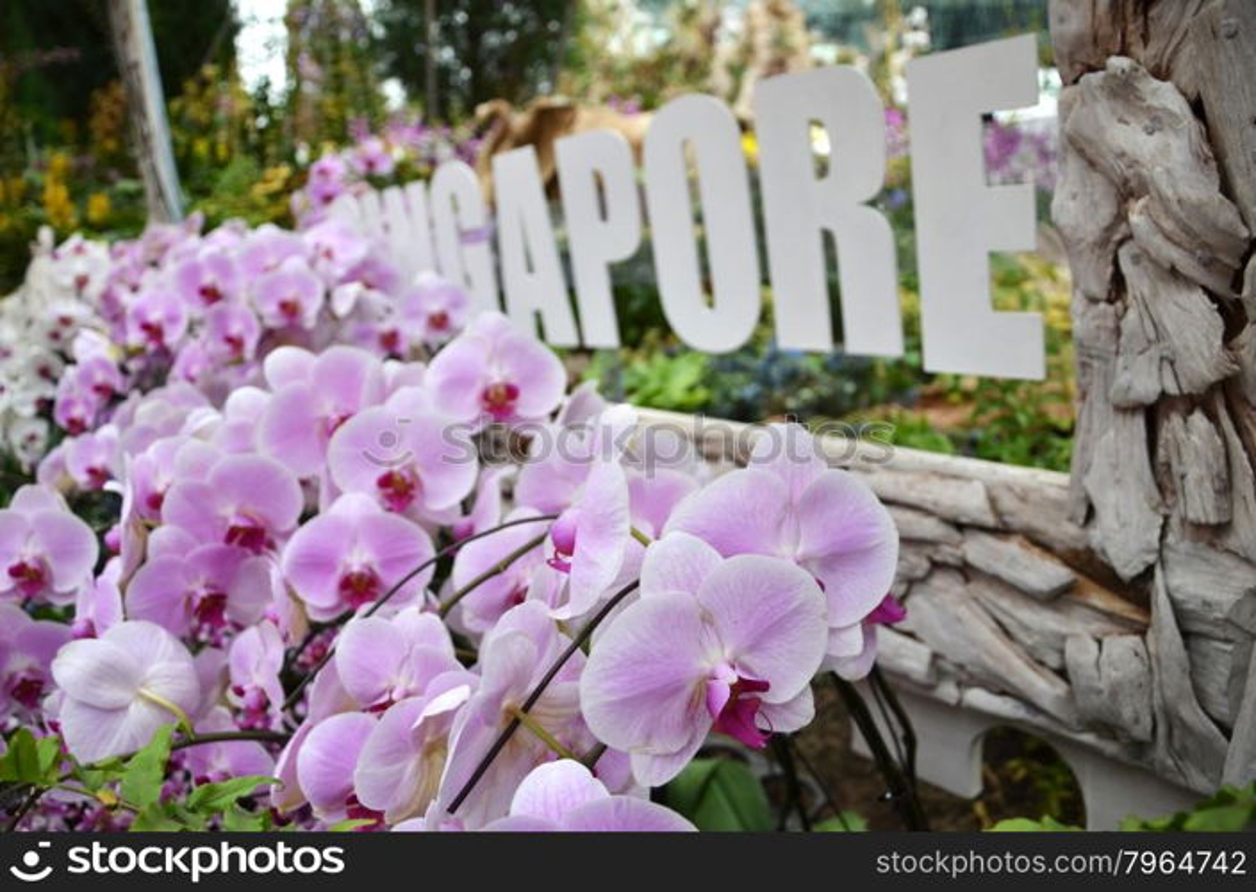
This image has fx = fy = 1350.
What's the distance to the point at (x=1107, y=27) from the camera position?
73.1 centimetres

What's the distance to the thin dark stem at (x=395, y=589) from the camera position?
59.9 centimetres

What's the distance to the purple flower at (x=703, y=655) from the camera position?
50.6 centimetres

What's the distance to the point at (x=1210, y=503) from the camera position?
73.6 centimetres

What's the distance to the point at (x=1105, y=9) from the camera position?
72.8 centimetres

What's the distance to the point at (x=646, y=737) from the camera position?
50.7 centimetres

